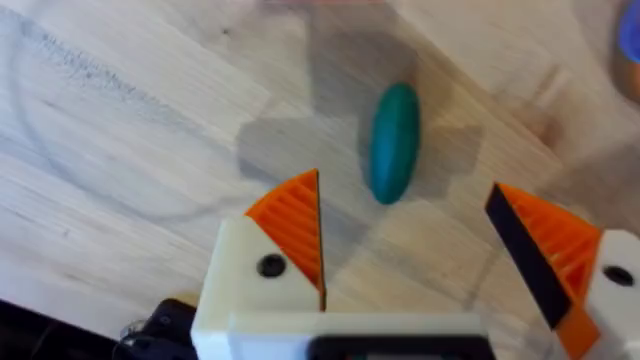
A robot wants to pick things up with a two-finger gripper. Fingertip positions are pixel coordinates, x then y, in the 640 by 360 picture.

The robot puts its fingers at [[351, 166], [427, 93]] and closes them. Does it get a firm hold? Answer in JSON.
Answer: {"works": true}

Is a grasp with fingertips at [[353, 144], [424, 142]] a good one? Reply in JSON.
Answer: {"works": true}

